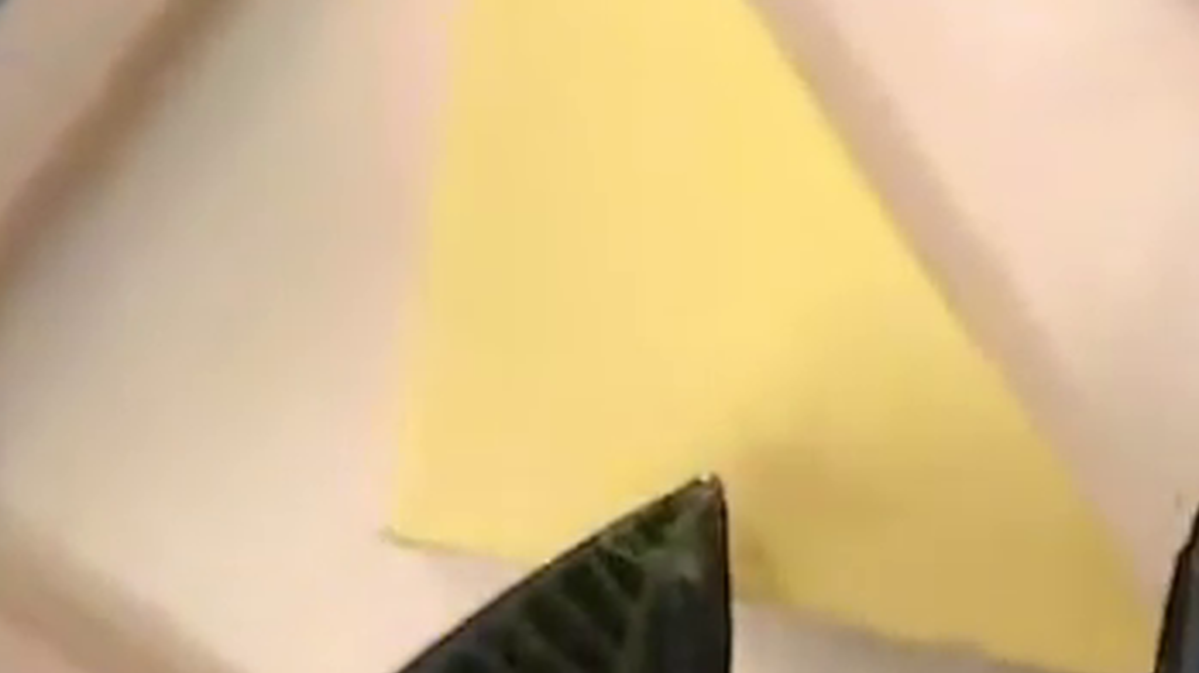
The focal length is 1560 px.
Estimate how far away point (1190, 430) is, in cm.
13.3
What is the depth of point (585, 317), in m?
0.128
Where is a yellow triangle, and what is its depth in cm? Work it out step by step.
Position in the image: (675, 290)
Edge pixels: (404, 471), (857, 173)
Span in pixels = √((857 − 404)² + (471 − 173)²) = 542 px
Physical span ≈ 4.5 cm
Distance from the camera = focal length × physical span / span in pixels = 1560 × 4.5 / 542 = 13.0 cm
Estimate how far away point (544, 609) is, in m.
0.105
